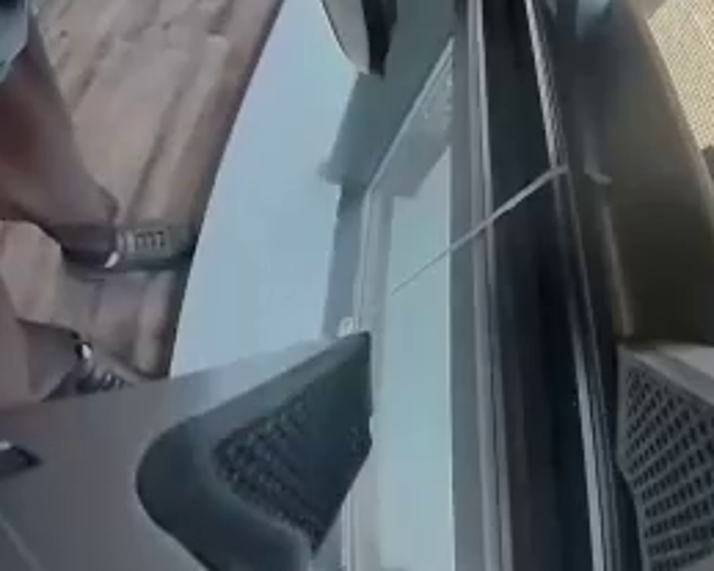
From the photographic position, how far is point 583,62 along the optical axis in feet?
0.370

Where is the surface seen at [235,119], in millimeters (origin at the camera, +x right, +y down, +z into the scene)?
(-346, -423, 1096)

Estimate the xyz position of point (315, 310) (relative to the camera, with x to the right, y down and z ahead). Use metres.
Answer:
(-0.088, 0.053, 0.950)

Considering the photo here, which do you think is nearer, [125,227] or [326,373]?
[326,373]

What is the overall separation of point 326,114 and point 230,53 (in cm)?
39.8

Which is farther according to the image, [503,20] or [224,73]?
[224,73]

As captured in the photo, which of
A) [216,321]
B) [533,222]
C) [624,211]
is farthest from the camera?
[216,321]

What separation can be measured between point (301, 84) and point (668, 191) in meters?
1.133

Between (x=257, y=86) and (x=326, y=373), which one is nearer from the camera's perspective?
(x=326, y=373)

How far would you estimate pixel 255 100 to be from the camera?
1.054 m

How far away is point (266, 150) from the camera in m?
1.021

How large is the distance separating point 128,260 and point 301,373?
0.937 m

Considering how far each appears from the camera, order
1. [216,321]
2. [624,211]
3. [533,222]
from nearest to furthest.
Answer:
[624,211] → [533,222] → [216,321]

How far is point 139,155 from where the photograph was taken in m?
1.035

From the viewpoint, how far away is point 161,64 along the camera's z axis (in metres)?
1.098

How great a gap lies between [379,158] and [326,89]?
12.52 inches

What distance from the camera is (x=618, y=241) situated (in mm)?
109

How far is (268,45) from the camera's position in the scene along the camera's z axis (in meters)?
1.105

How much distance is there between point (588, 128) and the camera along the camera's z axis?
0.113 m

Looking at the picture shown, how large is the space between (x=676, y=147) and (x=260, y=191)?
38.40 inches

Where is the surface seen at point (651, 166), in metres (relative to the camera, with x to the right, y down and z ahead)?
(0.086, -0.031, 0.099)

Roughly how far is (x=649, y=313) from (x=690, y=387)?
0.136 ft

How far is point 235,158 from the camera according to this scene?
1.011 meters
